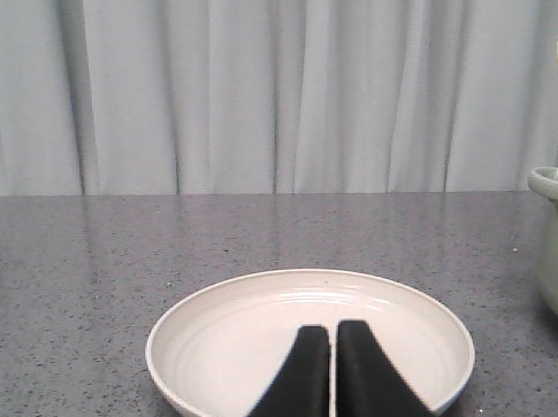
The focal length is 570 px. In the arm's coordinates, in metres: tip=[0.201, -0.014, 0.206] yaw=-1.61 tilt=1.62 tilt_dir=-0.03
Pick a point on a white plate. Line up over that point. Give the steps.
White plate: pixel (215, 345)
Spot straight below the gripper: below the image
Gap right in the image ≈ -0.066 m
Gap up in the image ≈ 0.228 m
Image right, in the arm's axes = (cos(yaw), sin(yaw)) = (cos(-1.61), sin(-1.61)) = (-0.039, -0.999)
Image up, in the arm's axes = (-sin(yaw), cos(yaw)) = (0.999, -0.039)
Move = gap right * image right + gap up * image up = -0.066 * (-0.039, -0.999) + 0.228 * (0.999, -0.039) = (0.230, 0.057) m
New position = tip + move = (0.201, -0.014) + (0.230, 0.057) = (0.431, 0.043) m
Distance to move = sqrt(0.230^2 + 0.057^2) = 0.237 m
Lined up before the move (within 0.02 m)? 0.237 >= 0.02, so no
